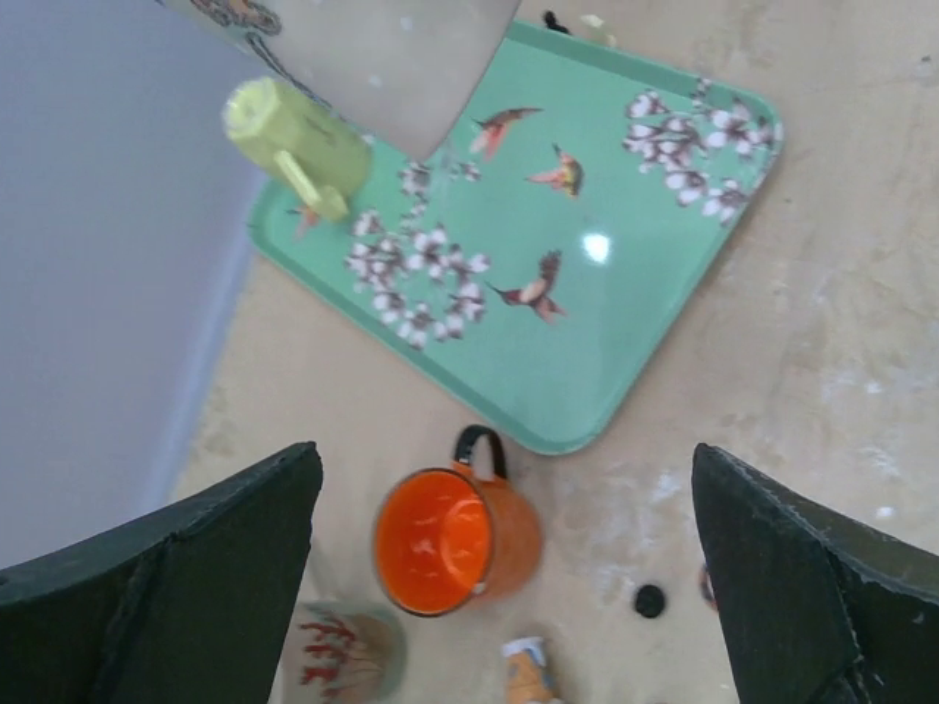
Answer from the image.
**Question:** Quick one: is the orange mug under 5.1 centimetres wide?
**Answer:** No.

